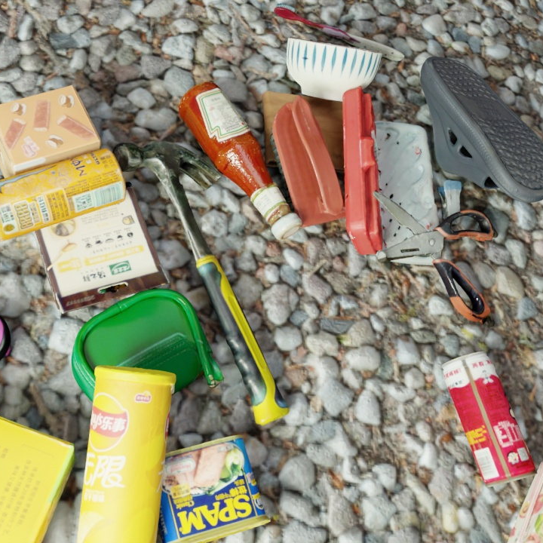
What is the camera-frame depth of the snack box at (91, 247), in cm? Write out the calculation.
Edge pixels: (47, 275), (149, 235)
Actual size across the view ≈ 11.5 cm
Size in the image = √((149 − 47)² + (275 − 235)²) = 110 px
Focal length ≈ 690 px
Depth = focal length × actual size / size in the image = 690 × 11.5 / 110 = 72.1 cm
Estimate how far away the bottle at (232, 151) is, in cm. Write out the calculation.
Edge pixels: (188, 89), (295, 231)
Actual size across the view ≈ 20.5 cm
Size in the image = √((295 − 188)² + (231 − 89)²) = 178 px
Depth = focal length × actual size / size in the image = 690 × 20.5 / 178 = 79.5 cm
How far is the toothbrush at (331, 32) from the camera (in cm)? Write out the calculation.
Edge pixels: (275, 7), (403, 59)
Actual size across the view ≈ 18.7 cm
Size in the image = √((403 − 275)² + (59 − 7)²) = 138 px
Depth = focal length × actual size / size in the image = 690 × 18.7 / 138 = 93.5 cm
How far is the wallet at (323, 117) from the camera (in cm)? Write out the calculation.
Edge pixels: (264, 131), (342, 131)
Actual size across the view ≈ 9.8 cm
Size in the image = 342 − 264 = 78 px
Depth = focal length × actual size / size in the image = 690 × 9.8 / 78 = 86.7 cm
